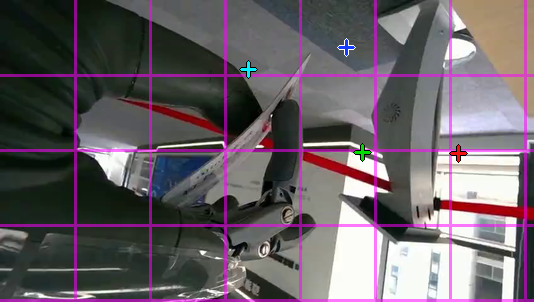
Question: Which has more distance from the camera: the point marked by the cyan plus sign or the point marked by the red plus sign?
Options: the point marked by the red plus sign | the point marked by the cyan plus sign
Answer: the point marked by the red plus sign

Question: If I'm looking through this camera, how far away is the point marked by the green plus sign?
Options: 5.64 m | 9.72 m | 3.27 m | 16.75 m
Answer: 3.27 m

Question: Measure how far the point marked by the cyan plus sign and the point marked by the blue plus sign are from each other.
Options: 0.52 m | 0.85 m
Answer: 0.85 m

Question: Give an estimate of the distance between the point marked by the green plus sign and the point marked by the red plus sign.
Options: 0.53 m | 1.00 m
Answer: 1.00 m

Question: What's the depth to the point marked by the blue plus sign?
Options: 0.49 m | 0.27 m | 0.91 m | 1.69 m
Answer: 1.69 m

